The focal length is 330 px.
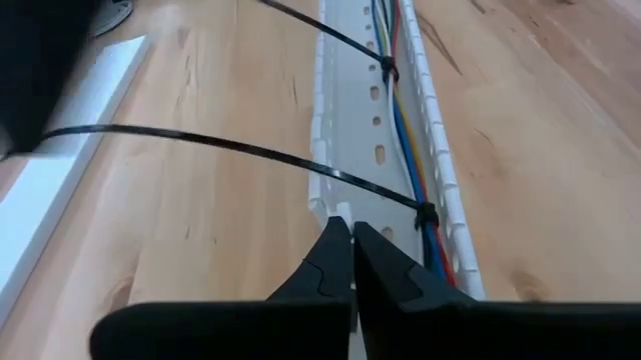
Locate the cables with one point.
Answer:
(410, 150)

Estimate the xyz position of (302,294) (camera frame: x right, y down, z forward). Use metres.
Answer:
(-0.004, 0.021, 0.060)

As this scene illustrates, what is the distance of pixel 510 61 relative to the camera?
0.223 meters

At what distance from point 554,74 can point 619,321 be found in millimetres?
226

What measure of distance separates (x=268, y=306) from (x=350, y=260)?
44 mm

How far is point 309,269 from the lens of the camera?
0.071 meters

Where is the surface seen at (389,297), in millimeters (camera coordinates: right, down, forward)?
(13, 23, 64)

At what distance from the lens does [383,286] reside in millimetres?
67

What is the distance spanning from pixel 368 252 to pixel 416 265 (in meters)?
0.013

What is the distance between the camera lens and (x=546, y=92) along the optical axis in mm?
202

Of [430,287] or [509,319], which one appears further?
[430,287]

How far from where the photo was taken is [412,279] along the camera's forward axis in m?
0.067

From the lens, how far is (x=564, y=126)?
0.187 m

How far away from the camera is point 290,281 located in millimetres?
66

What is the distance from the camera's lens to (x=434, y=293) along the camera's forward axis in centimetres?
6.1

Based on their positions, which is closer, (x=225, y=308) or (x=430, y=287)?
(x=225, y=308)
